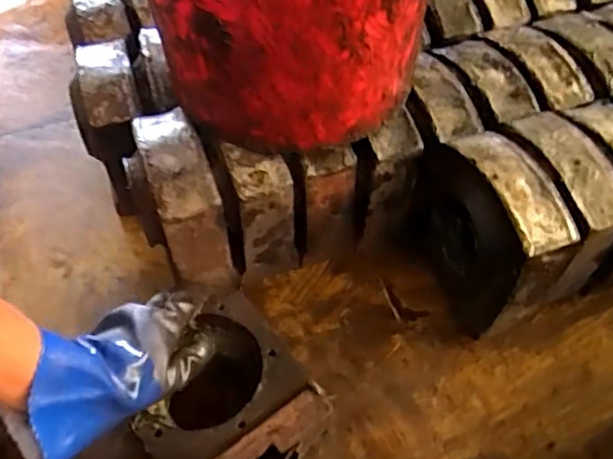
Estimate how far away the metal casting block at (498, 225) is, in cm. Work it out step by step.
Edges: (425, 147), (517, 303)
Real size ~ 20.0 cm
Size in pixels = sqrt((517 - 425)**2 + (303 - 147)**2) = 181 px
Focal length ~ 590 px
Distance from the camera = focal length * real size / size in pixels = 590 * 20.0 / 181 = 65.2 cm
